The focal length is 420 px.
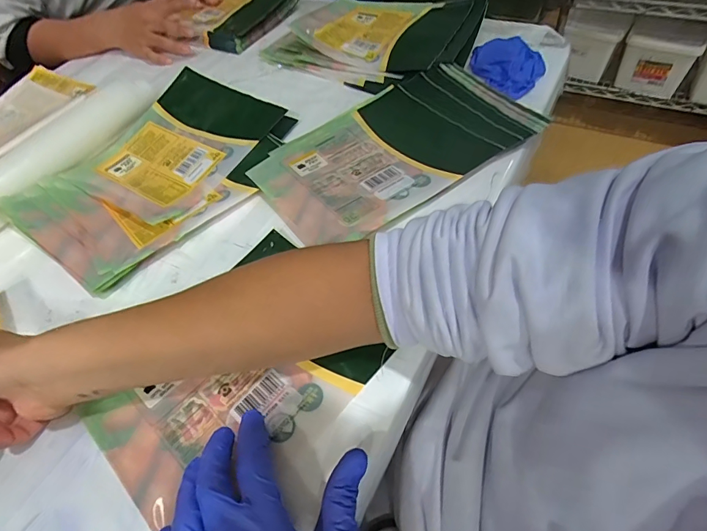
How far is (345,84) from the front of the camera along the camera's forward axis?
576mm

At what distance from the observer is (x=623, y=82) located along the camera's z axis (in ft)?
4.191

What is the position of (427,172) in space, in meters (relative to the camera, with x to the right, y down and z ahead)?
(0.078, -0.098, 0.436)

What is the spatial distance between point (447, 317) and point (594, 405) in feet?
0.280

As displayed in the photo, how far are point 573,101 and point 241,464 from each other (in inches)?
66.19

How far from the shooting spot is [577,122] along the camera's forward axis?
147.5cm

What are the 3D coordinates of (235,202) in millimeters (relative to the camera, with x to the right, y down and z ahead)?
(-129, -69, 455)

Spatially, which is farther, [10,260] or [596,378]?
[10,260]

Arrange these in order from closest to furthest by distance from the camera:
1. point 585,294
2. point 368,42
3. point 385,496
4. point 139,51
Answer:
point 585,294 → point 385,496 → point 368,42 → point 139,51

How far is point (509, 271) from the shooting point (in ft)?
0.685

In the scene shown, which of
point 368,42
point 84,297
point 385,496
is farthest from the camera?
point 368,42

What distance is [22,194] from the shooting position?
0.457 m

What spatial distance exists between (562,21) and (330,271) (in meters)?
1.333

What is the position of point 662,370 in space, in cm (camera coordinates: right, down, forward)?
(13.9, 4.7, 18.7)

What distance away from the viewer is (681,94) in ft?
3.915

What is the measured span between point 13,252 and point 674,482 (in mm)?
598

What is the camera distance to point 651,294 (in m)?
0.184

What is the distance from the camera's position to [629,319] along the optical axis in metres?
0.193

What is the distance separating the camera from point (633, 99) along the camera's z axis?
1.309m

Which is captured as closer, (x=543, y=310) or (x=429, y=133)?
(x=543, y=310)

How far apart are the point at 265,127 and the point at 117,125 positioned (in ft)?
0.616

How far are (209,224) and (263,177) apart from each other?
79mm

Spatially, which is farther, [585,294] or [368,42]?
[368,42]
